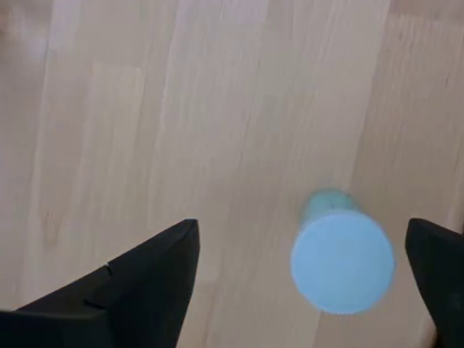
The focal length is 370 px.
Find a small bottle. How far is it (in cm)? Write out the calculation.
Location: (340, 262)
Endpoints: (327, 312), (358, 207)
Apparent span = sqrt((358 - 327)**2 + (312 - 207)**2) = 109 px
Real span ~ 2.8 cm
Depth = focal length * real span / apparent span = 370 * 2.8 / 109 = 9.5 cm
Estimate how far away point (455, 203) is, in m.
0.150
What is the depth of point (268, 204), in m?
0.158
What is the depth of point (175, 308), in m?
0.087
